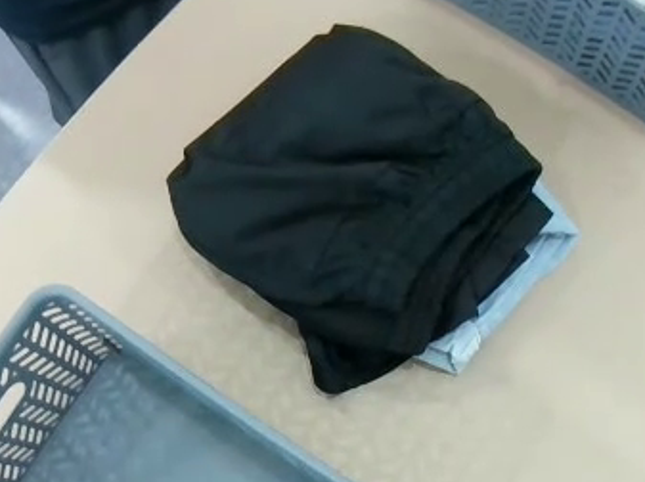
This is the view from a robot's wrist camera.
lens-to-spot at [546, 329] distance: 49.4 centimetres
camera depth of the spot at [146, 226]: 54.0 centimetres
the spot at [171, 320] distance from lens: 51.1 centimetres
